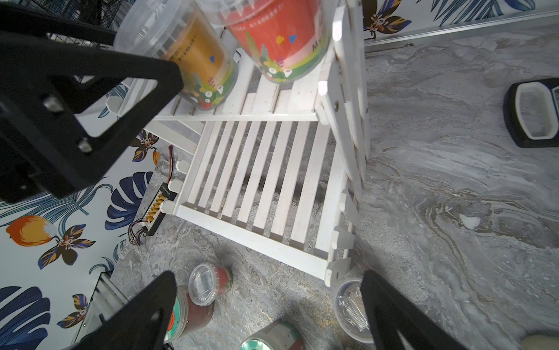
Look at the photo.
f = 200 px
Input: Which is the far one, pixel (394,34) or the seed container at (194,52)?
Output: pixel (394,34)
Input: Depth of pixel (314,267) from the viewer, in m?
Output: approximately 0.224 m
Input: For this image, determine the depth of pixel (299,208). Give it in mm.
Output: approximately 265 mm
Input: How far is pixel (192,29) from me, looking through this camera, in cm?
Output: approximately 13.3 cm
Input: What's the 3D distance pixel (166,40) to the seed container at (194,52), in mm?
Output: approximately 18 mm
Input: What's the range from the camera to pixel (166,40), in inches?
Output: approximately 5.1 in
